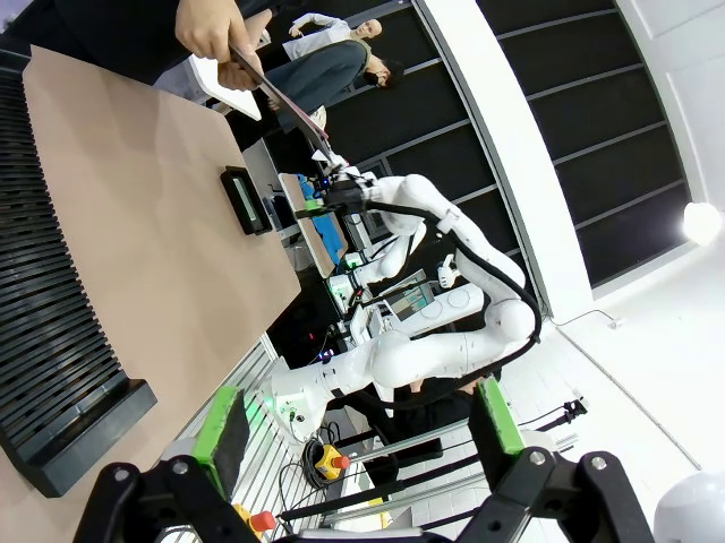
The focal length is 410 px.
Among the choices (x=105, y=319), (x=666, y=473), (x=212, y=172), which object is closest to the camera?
(x=105, y=319)

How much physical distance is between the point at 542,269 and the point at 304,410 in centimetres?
429.3

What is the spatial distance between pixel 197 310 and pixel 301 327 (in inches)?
65.49

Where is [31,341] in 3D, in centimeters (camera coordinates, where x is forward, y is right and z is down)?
(28.4, -30.1, 5.8)

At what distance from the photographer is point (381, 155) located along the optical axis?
4.776 metres

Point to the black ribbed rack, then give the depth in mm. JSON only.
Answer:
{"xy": [45, 341], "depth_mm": 301}

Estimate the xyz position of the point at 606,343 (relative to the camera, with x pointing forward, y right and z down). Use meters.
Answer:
(3.876, 2.663, 0.713)

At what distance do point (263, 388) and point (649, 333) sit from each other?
4.199 metres

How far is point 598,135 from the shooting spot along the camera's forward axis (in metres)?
4.441

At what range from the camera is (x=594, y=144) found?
14.689 feet

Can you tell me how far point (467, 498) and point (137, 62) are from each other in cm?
354.9

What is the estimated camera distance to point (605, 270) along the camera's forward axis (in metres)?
4.853

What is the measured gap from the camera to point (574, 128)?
14.606 feet

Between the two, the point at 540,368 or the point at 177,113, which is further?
the point at 540,368

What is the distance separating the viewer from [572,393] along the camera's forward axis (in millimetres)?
3502

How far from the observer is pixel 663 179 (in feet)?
14.724

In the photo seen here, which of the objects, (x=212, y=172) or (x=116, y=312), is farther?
(x=212, y=172)

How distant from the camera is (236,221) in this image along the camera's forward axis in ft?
3.100
